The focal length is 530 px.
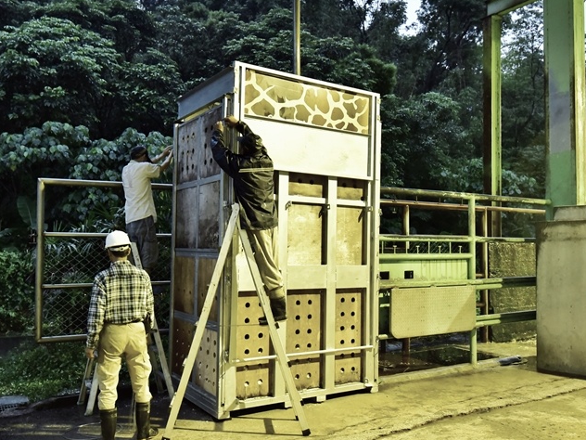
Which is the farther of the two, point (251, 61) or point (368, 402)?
point (251, 61)

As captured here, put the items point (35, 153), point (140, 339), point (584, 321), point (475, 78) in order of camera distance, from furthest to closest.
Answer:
point (475, 78)
point (35, 153)
point (584, 321)
point (140, 339)

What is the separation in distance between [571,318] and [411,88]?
2330 cm

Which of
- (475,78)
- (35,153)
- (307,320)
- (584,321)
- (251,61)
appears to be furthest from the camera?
(475,78)

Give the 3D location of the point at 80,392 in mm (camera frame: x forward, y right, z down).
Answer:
(4930, -2013, 1628)

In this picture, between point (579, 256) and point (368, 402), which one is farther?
point (579, 256)

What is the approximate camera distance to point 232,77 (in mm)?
4672

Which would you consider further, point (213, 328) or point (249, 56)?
point (249, 56)

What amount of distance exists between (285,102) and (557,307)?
167 inches

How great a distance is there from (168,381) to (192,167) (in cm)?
208

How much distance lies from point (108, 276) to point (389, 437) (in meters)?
2.52

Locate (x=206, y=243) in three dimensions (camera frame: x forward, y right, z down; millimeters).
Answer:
(4887, -807, 222)

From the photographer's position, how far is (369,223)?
5.47m

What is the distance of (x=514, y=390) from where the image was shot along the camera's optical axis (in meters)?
5.52

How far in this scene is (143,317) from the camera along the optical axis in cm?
412

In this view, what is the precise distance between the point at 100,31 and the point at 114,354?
1962 centimetres

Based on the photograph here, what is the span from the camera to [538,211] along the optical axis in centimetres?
865

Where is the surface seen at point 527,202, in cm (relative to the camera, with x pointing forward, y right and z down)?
(719, 320, -23)

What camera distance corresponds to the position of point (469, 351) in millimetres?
7157

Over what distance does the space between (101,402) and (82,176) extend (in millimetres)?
8794

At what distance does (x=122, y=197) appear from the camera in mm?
12170

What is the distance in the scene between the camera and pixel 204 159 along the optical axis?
16.6 feet

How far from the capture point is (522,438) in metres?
4.06
